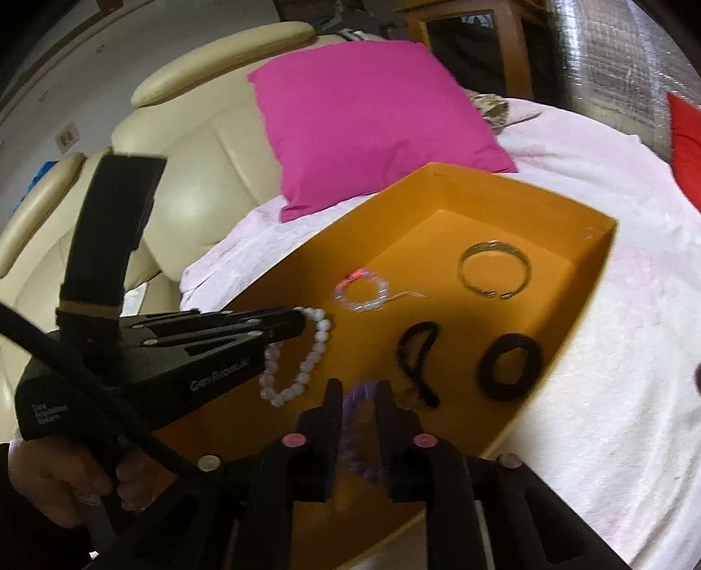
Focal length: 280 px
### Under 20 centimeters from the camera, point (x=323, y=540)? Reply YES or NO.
YES.

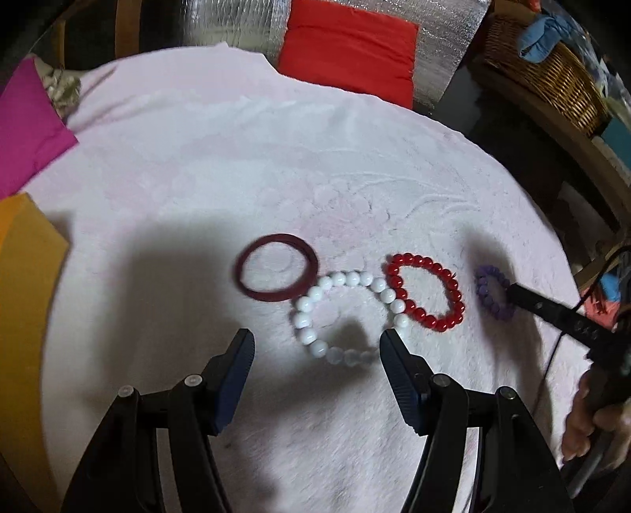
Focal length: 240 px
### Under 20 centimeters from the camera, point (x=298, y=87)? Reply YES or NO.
NO.

